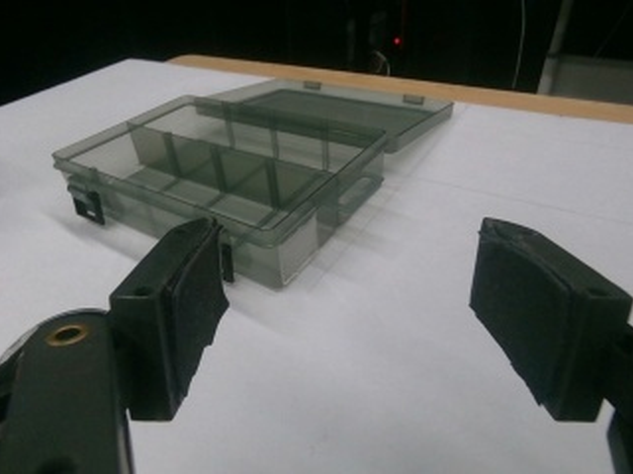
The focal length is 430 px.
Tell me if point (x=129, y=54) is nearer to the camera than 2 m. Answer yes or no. yes
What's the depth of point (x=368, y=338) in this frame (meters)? 0.203 m
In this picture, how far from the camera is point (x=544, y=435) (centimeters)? 16.2 cm
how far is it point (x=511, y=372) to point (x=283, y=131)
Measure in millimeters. 231 mm
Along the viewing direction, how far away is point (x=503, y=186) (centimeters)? 29.7 cm
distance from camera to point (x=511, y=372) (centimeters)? 18.4 cm
